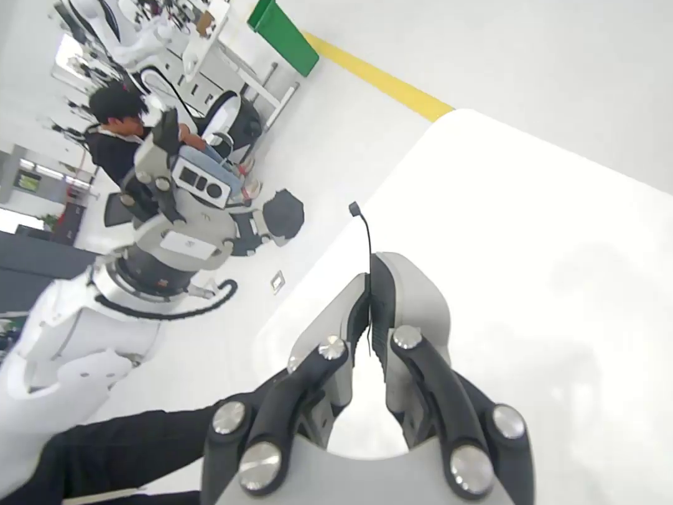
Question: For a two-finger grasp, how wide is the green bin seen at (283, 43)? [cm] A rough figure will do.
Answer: 22 centimeters.

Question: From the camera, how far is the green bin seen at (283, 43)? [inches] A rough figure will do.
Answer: 81 inches.

